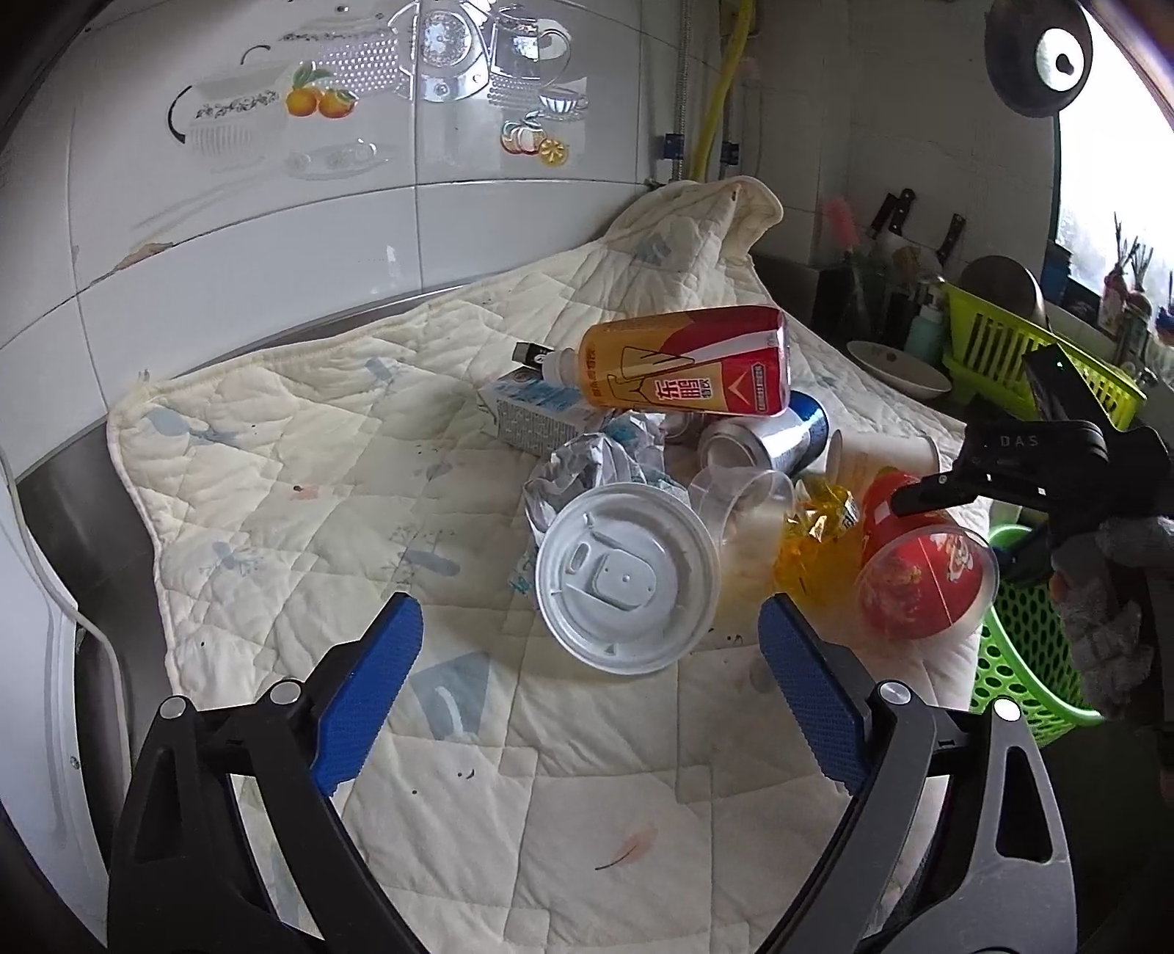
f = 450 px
- Suppose a fan blew on the yellow wrapper from the side that faces away from the centre of the picture. Which way would it get pushed, right or left?
- left
- In this frame rotated by 180 degrees, is the white lid to the right or left of the yellow wrapper?
- right
